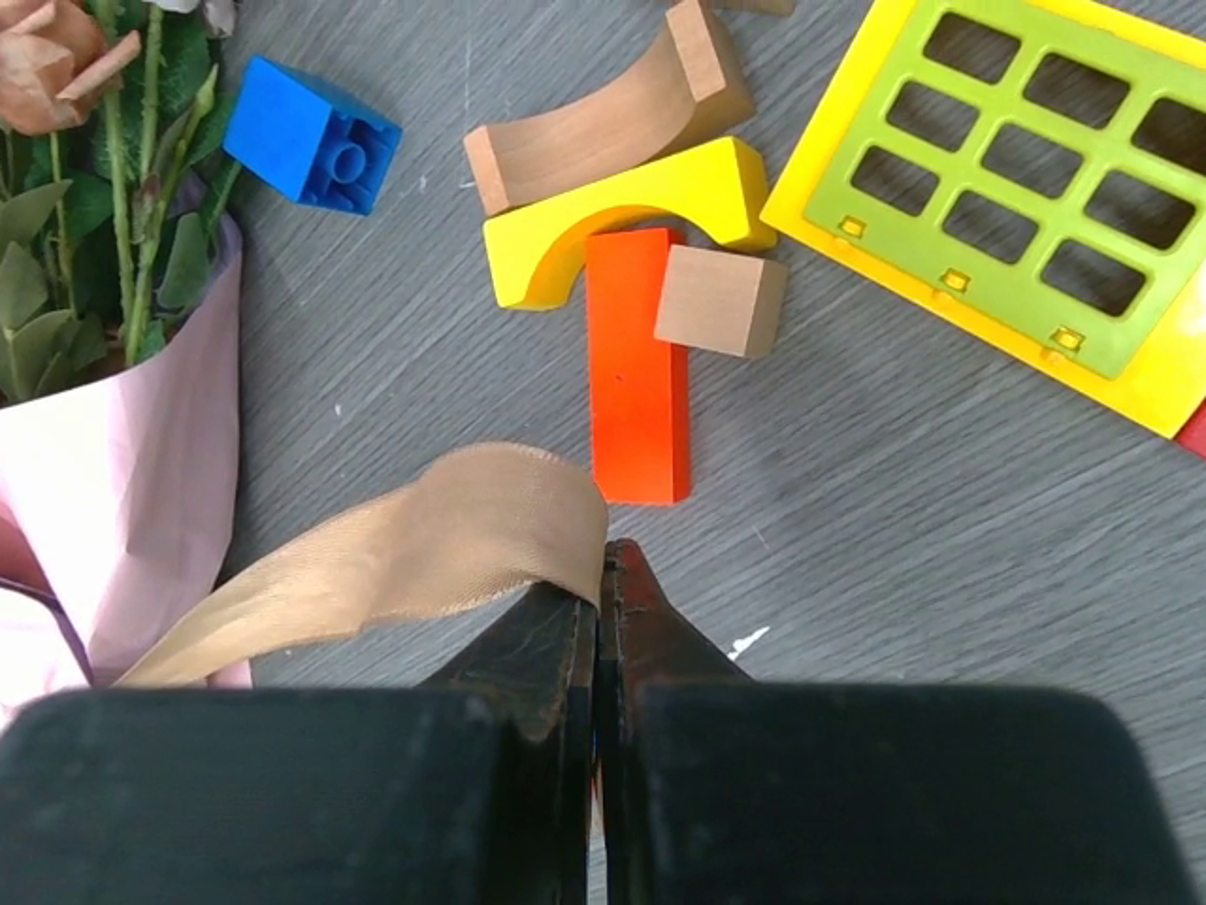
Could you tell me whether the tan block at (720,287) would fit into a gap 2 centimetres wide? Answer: No.
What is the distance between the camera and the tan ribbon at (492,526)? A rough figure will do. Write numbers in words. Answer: Thirteen centimetres.
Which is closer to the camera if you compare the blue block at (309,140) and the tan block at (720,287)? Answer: The tan block.
